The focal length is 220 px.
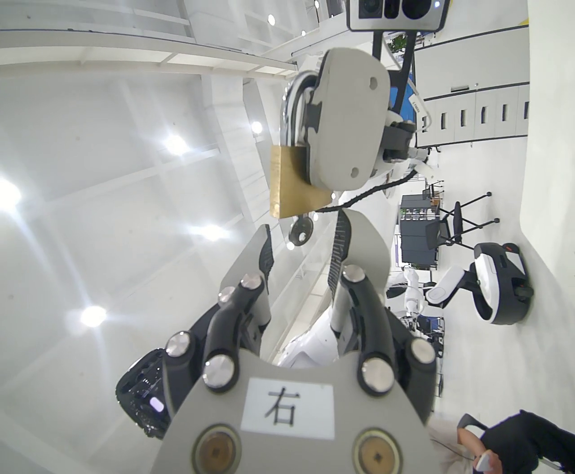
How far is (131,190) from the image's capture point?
3841mm

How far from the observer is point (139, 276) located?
13.527 feet

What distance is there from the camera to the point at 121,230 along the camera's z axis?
149.73 inches

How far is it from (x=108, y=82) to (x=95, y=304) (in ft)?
12.843

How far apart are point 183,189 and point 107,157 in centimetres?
143.9

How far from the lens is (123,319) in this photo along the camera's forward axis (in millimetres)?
4007

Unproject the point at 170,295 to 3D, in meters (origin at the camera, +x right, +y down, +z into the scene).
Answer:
(-2.619, 1.561, 4.632)

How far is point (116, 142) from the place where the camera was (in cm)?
354.0

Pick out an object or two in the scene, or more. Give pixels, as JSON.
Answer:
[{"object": "padlock", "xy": [287, 181]}, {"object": "small silver key", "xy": [300, 231]}]

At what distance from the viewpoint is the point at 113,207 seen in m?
3.660

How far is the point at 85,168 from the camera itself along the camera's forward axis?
3252 mm

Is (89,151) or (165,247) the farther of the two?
(165,247)

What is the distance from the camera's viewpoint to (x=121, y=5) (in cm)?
311.7

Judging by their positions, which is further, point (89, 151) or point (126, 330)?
point (126, 330)

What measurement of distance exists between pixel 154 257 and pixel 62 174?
2071 millimetres

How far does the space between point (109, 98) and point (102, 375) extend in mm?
5163

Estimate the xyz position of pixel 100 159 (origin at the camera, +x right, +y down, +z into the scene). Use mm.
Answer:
(-3173, -1107, 3394)
